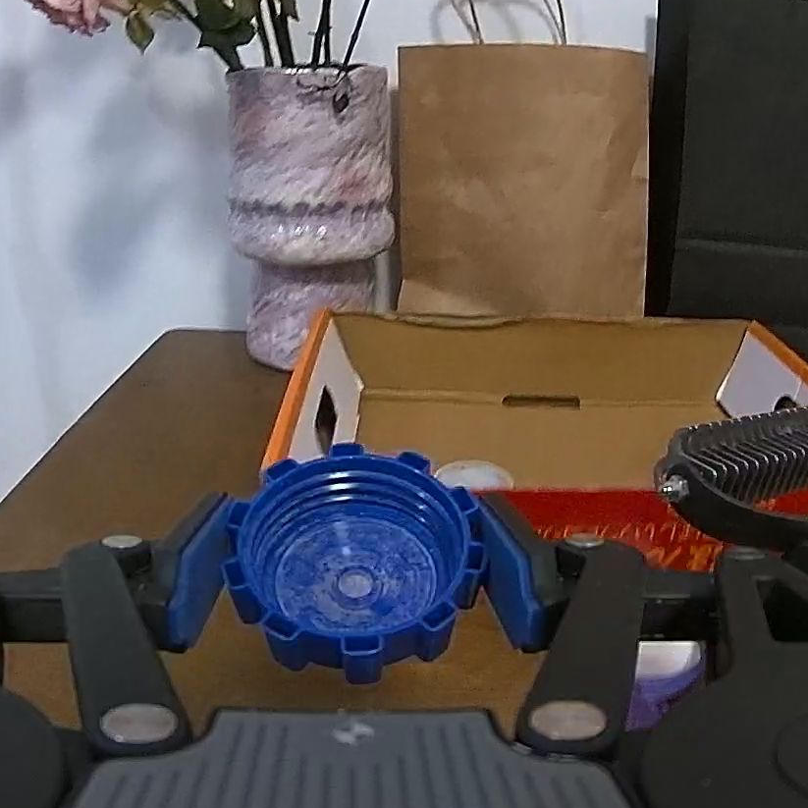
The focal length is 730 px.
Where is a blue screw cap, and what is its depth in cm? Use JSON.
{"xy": [357, 558], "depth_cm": 14.2}
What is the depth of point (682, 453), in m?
0.18
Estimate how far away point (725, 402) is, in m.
0.51
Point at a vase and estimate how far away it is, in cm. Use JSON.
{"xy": [308, 133], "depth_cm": 50.7}
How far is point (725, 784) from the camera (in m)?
0.05
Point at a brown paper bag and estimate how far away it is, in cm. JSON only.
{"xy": [520, 145], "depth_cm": 55.2}
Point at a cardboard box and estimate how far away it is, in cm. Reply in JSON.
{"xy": [575, 407], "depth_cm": 52.3}
